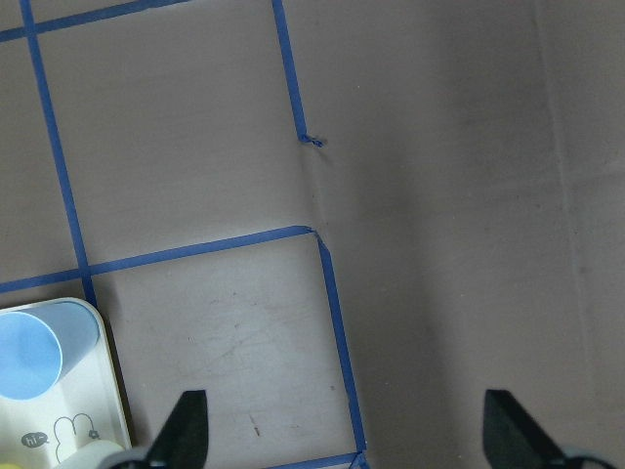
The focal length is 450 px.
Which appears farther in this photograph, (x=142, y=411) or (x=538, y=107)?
(x=142, y=411)

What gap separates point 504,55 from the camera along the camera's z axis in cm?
42.9

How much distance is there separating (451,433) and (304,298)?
20.2 cm

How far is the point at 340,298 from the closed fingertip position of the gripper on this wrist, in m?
0.290

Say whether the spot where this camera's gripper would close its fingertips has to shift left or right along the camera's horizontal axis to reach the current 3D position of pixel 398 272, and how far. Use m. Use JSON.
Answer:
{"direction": "right", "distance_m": 0.070}

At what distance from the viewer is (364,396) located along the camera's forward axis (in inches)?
17.97

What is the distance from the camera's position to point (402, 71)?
0.432 m

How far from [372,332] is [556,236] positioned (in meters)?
0.202

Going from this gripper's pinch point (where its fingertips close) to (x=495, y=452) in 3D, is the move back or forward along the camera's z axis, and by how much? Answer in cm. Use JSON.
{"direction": "back", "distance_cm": 2.4}

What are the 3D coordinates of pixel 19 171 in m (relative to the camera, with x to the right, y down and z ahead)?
(-0.293, -0.064, 0.447)

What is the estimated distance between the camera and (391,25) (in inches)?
16.90

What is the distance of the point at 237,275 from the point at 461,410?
26.3 cm

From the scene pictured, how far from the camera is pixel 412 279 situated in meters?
0.447

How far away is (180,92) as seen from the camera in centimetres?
43.7

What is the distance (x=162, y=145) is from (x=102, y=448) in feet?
1.016

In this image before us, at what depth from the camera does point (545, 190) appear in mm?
438

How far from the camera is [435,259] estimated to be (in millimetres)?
445

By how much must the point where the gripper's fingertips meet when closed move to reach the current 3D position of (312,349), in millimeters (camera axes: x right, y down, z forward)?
(-15, 56, 294)

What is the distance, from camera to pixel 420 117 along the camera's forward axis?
17.12 inches

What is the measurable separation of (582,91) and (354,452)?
1.376ft

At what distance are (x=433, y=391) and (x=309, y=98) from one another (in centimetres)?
31.4

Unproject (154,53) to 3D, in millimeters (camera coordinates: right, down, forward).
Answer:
(-154, -176, 435)

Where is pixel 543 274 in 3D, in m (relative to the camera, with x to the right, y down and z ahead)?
(0.224, 0.037, 0.444)

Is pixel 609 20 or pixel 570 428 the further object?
pixel 570 428
